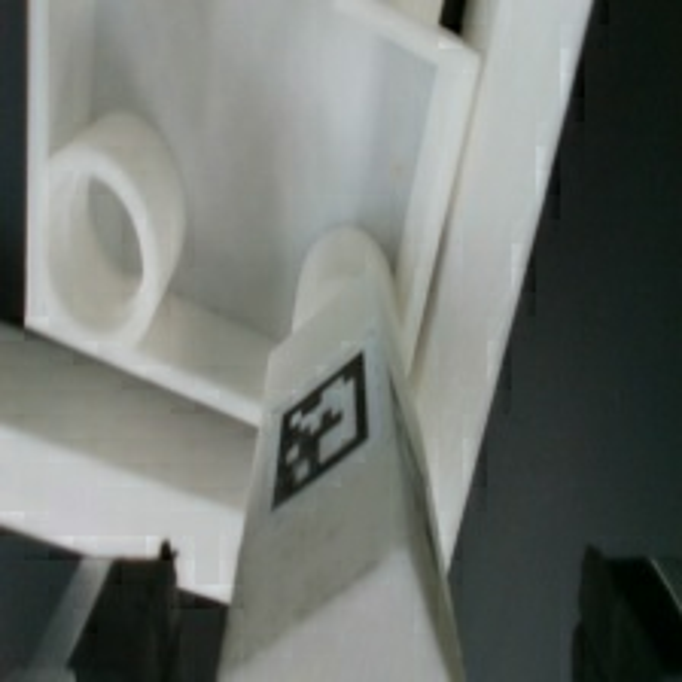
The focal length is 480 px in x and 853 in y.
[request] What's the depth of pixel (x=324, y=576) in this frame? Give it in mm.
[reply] Around 72 millimetres.
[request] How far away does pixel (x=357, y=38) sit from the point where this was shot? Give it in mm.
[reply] Around 139 millimetres.
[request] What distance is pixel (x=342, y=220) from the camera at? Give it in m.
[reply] Around 0.152 metres.
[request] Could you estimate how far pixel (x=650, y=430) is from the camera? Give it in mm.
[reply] Around 175 millimetres.
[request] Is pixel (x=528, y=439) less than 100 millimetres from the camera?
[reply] Nope.
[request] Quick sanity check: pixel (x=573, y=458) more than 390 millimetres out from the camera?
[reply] Nope.
